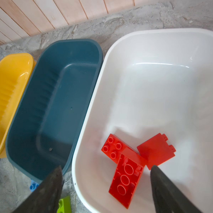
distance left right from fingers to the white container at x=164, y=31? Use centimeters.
8.8 cm right
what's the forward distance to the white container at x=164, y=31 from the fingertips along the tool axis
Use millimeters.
135 mm
